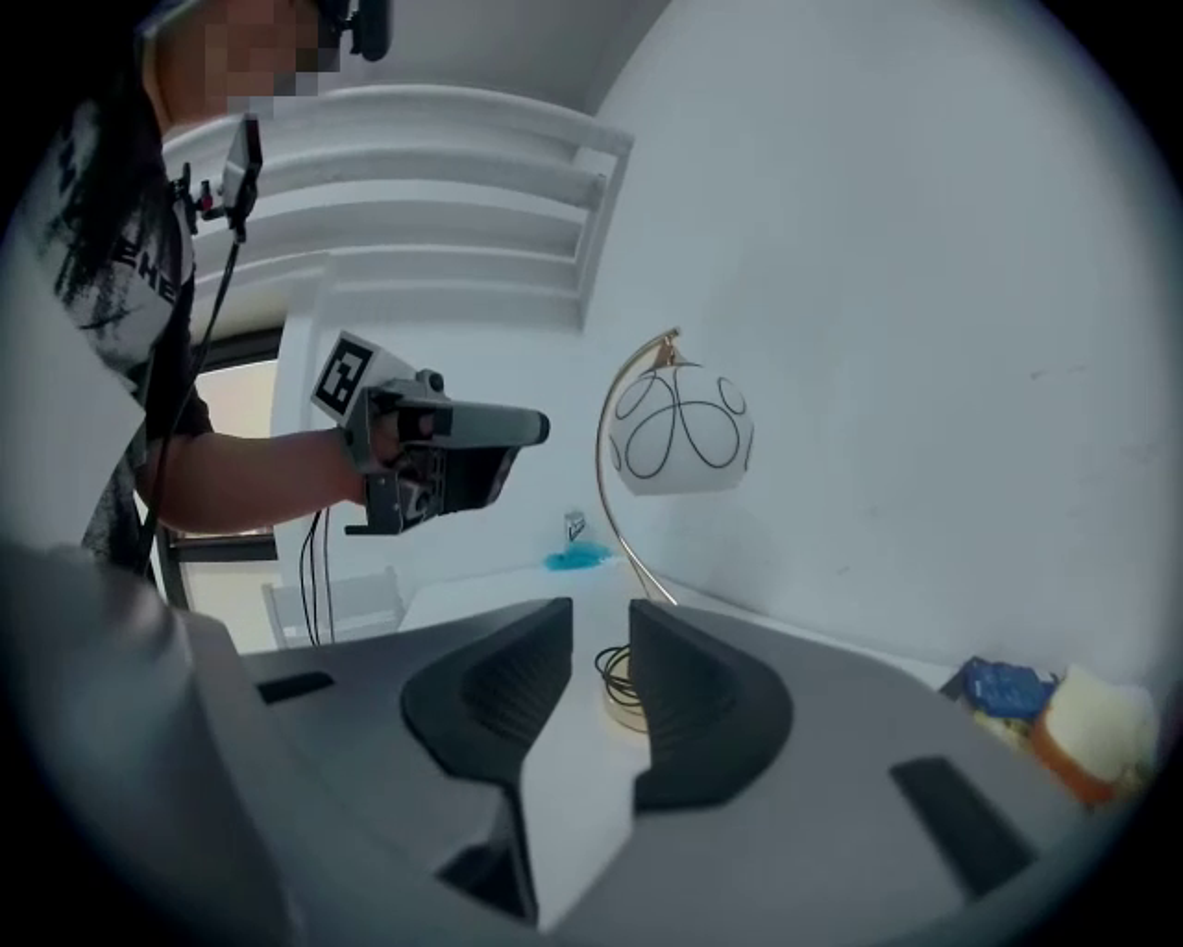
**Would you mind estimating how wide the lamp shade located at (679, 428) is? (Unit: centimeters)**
12.0

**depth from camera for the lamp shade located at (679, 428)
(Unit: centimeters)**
20.5

